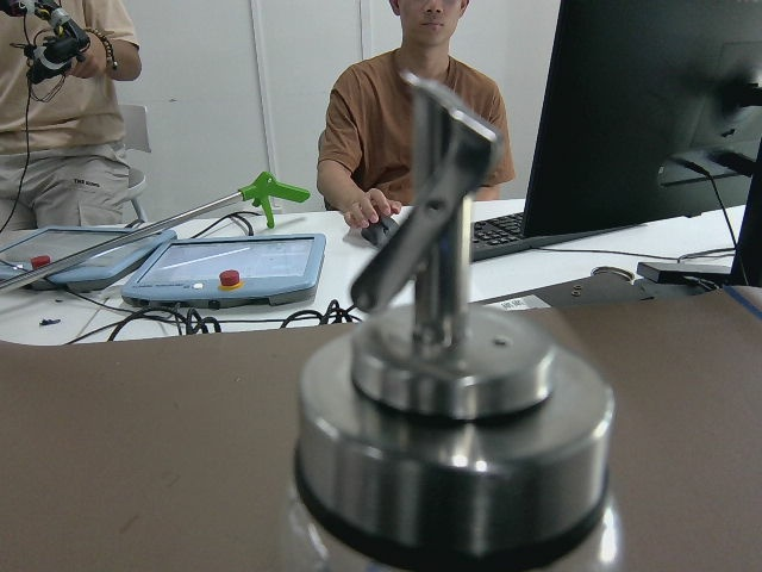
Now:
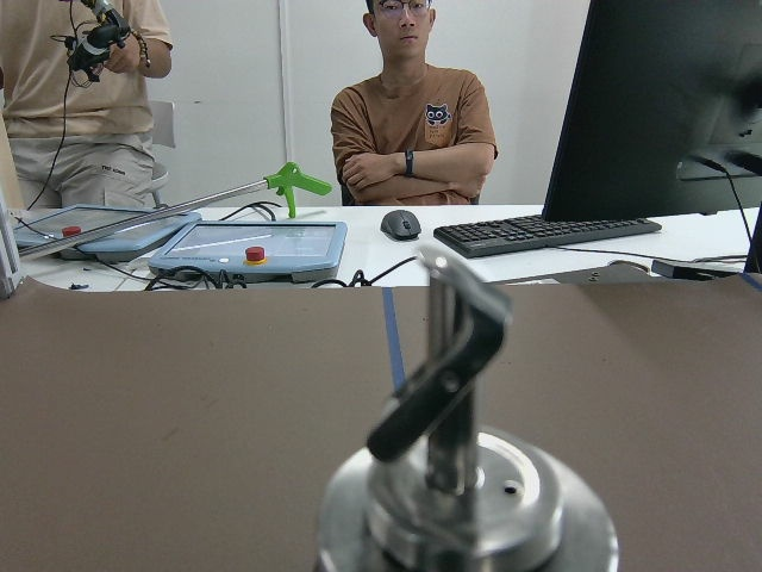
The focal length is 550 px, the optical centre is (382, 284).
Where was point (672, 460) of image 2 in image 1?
[654, 527]
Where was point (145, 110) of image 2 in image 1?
[116, 116]
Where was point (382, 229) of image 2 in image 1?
[363, 237]
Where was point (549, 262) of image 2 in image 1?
[532, 269]
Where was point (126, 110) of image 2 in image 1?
[96, 118]
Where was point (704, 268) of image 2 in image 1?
[690, 271]
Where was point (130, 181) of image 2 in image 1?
[105, 193]
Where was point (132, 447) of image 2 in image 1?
[88, 543]
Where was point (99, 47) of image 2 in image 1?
[57, 62]
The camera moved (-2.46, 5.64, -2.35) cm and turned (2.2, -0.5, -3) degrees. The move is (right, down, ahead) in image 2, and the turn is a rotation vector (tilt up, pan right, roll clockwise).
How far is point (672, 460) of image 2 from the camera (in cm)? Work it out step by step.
Same point in image 1: (654, 527)
Lens distortion: small
Without the rotation = (654, 527) rotated by (-2.2, 0.5, 3) degrees = (651, 568)
Disparity in y = 568 − 460 = 108 px
Pixels from centre = 568 − 284 = 284 px
Depth = (focal length × move down − pixels from centre × move ahead) ÷ disparity = (550 × 5.64 − 284 × (-2.35)) ÷ 108 = (3102 − (-667.4)) ÷ 108 = 3769.4 ÷ 108 = 34.9 cm
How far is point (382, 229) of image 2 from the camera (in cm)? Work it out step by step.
Same point in image 1: (363, 237)
Lens distortion: small
Without the rotation = (363, 237) rotated by (-2.2, 0.5, 3) degrees = (370, 257)
Disparity in y = 257 − 229 = 28 px
Pixels from centre = 257 − 284 = -27 px
Depth = (focal length × move down − pixels from centre × move ahead) ÷ disparity = (550 × 5.64 − (-27) × (-2.35)) ÷ 28 = (3102 − 63.45) ÷ 28 = 3038.55 ÷ 28 = 108.5 cm
